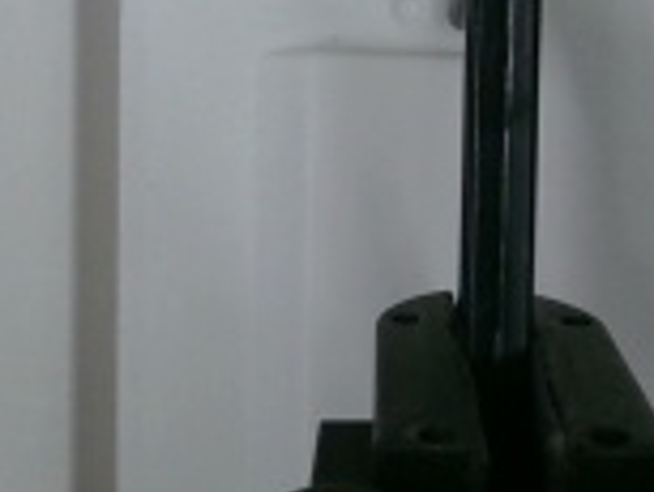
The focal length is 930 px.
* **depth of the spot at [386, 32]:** 165 mm
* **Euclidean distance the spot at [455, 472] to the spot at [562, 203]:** 98 mm
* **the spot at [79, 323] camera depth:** 172 mm
